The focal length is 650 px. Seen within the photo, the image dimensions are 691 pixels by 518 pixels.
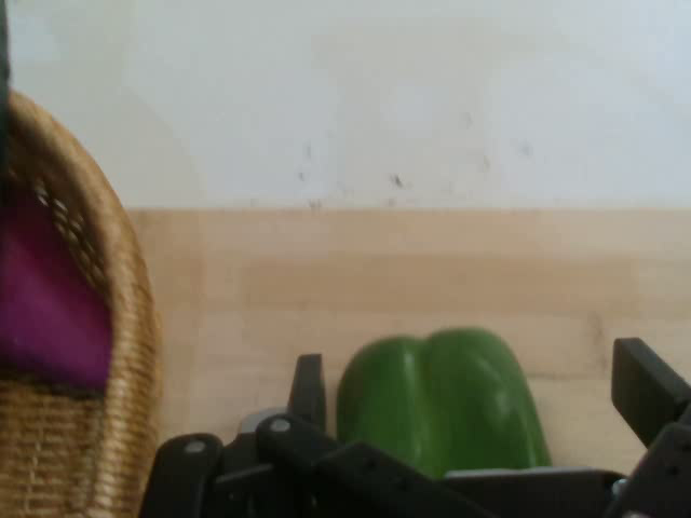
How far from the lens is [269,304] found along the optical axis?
271 millimetres

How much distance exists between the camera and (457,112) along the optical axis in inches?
12.06

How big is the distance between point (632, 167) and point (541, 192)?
0.040m

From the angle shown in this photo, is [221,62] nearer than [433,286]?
No

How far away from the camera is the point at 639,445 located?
9.20 inches

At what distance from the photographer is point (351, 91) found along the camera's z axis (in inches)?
12.56

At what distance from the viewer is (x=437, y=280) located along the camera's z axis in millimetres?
268

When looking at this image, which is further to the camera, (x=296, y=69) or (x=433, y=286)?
(x=296, y=69)

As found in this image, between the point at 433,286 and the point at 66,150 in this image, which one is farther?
the point at 433,286

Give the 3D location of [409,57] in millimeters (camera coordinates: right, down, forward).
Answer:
(31, -99, 323)

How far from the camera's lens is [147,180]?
0.310 metres

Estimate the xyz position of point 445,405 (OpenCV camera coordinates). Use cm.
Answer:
(2.9, 4.3, 19.1)

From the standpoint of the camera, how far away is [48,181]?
248 mm

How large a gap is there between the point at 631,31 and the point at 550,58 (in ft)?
0.133

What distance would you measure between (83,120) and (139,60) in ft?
0.141

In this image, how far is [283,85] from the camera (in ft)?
1.066

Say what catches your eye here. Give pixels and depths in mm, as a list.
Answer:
- green bell pepper [443, 399]: 191 mm

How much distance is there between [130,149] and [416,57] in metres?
0.147
